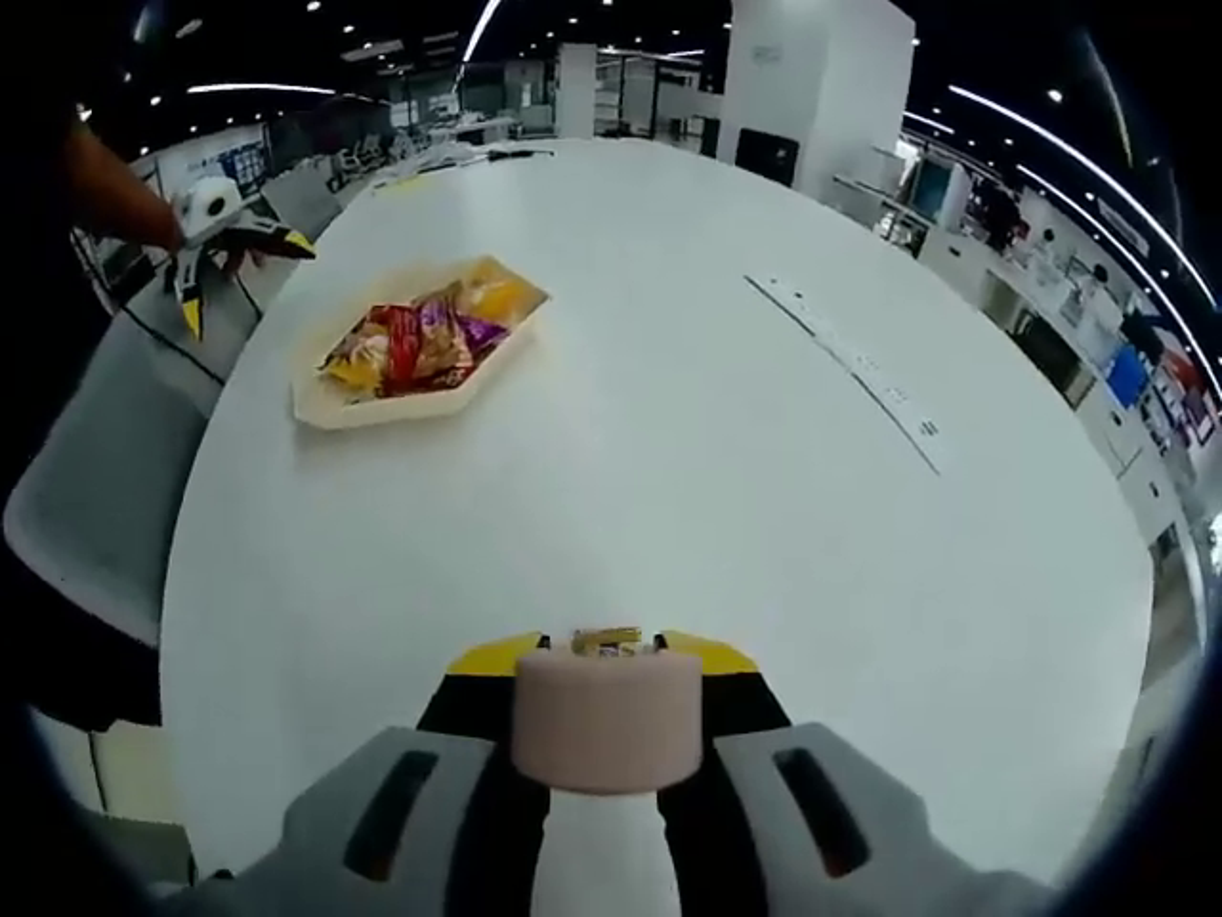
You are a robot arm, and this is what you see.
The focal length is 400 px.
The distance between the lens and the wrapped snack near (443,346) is 24.3 cm.
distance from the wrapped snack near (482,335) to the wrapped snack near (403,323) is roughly 6.3 cm
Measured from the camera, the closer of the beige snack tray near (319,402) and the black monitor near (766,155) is the beige snack tray.
